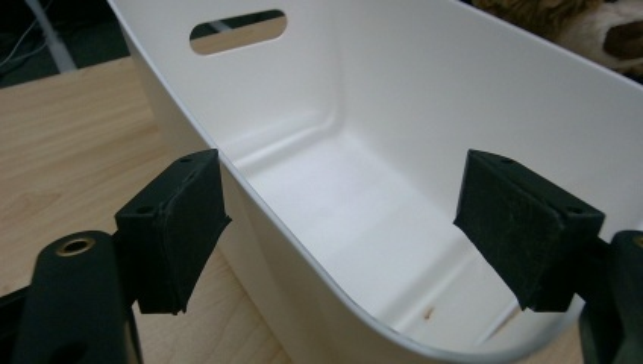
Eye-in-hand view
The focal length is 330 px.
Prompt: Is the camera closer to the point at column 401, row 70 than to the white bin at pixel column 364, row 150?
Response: Yep.

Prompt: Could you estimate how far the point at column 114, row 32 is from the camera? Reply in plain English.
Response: The point at column 114, row 32 lies at roughly 1.717 m from the camera.

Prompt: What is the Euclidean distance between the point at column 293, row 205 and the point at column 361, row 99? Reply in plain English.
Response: Going straight from the point at column 293, row 205 to the point at column 361, row 99 covers 0.129 m.

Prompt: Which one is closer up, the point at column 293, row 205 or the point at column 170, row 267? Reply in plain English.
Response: In the comparison between the point at column 293, row 205 and the point at column 170, row 267, the closer to the camera is the point at column 170, row 267.

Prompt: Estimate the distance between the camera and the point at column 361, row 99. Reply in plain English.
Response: The range from the camera to the point at column 361, row 99 is 0.325 m.

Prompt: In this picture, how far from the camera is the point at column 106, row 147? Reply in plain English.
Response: The camera is separated from the point at column 106, row 147 by 0.303 m.

